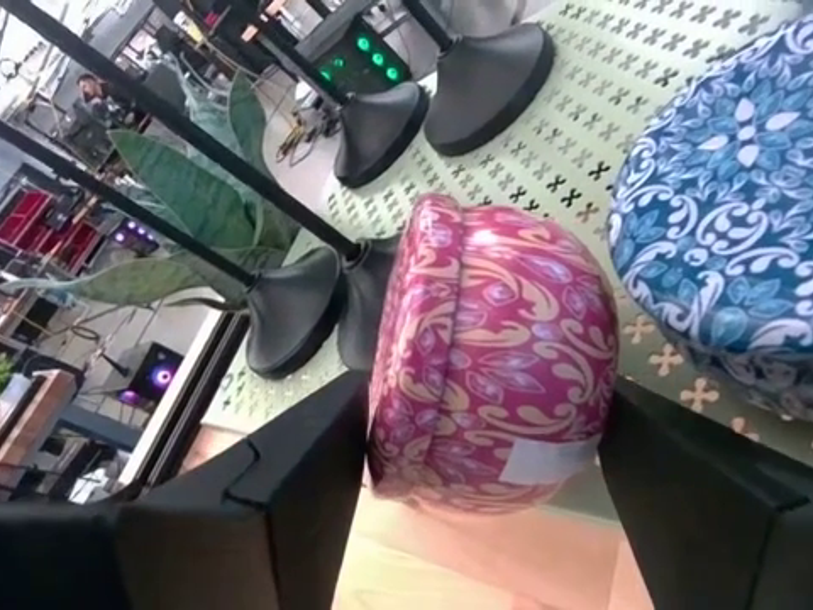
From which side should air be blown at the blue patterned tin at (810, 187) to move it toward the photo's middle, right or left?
right
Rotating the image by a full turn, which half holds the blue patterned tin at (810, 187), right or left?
right
